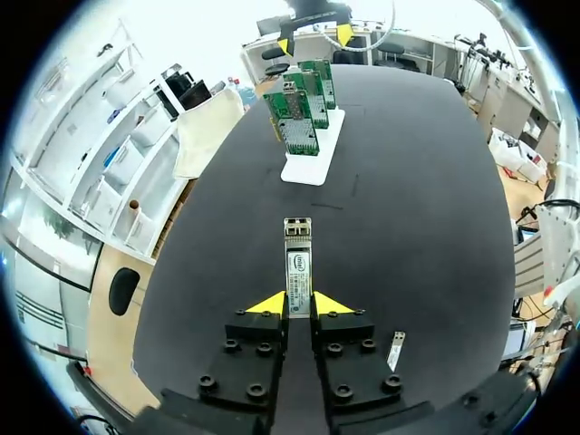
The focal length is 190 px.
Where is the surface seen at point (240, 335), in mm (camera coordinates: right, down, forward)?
(-26, 50, 71)

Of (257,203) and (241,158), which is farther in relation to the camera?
(241,158)

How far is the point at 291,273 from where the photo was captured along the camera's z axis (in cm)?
10.4

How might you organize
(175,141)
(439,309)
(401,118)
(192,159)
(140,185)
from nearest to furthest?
(439,309) < (401,118) < (192,159) < (140,185) < (175,141)

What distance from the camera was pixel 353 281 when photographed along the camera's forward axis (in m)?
0.23

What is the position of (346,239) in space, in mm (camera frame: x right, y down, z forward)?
(66, 25, 259)

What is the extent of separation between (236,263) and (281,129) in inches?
8.50

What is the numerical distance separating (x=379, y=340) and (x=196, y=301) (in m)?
0.28

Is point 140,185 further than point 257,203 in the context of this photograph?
Yes

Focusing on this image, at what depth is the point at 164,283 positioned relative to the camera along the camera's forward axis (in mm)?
290

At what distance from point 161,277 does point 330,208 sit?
34.8cm

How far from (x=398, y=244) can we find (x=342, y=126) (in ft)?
0.91

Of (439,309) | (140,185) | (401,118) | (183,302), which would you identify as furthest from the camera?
(140,185)

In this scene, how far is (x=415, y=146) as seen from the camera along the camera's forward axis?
306mm

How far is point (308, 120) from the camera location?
237mm

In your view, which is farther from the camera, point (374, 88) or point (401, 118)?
point (374, 88)

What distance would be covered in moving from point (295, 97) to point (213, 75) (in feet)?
8.14

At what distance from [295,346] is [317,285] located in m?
0.09

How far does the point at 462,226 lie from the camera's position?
219 millimetres

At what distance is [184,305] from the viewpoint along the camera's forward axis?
0.26m

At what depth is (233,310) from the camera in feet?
0.80

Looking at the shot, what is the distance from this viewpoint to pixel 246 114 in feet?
1.62

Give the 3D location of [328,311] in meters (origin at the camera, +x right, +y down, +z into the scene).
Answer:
(0.015, 0.044, 0.086)
